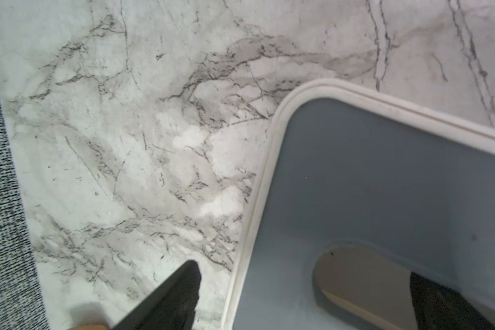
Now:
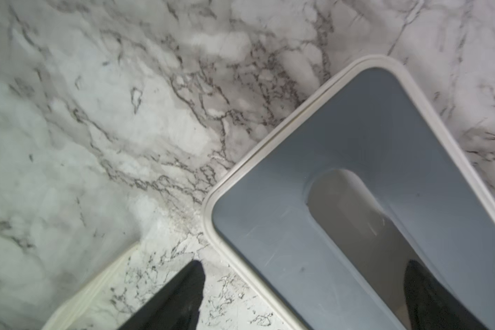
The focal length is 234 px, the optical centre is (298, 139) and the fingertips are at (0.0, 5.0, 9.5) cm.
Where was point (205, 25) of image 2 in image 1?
[203, 195]
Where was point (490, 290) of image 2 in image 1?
out of view
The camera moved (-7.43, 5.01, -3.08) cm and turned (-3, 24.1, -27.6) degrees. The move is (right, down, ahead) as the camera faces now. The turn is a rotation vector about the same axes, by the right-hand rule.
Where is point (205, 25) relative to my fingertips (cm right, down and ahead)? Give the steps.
Match in image 1: (203, 195)
Lens distortion: small
Corrected for the turn = (203, 195) rotated by (3, -24.1, 27.6) degrees = (39, 103)
Shift in x = 39 - 205 = -166 px
Pixels from centre = 39 - 298 = -259 px
Depth = (focal length * move right - pixels from centre * move ahead) / shift = (234 * (-7.43) - (-259) * (-3.08)) / (-166) = (-1738.62 - 797.72) / (-166) = -2536.34 / (-166) = 15.3 cm
Right of the camera ≈ -6.1 cm
Down from the camera ≈ -7.0 cm
From the fingertips = (right, down, depth) - fingertips = (-6.1, -7.0, 15.3) - (0.0, 5.0, 9.5) = (-6.1, -12.0, 5.8) cm
If I closed now, would that point be between the fingertips? no
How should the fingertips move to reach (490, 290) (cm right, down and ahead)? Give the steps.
Match in image 1: out of view, so can't triangulate
Estimated depth ≈ 13.2 cm
Right of the camera ≈ 10.8 cm
Down from the camera ≈ 8.0 cm
From the fingertips = (right, down, depth) - fingertips = (10.8, 8.0, 13.2) - (0.0, 5.0, 9.5) = (10.8, 3.0, 3.7) cm
If I closed now, would that point be between the fingertips? no
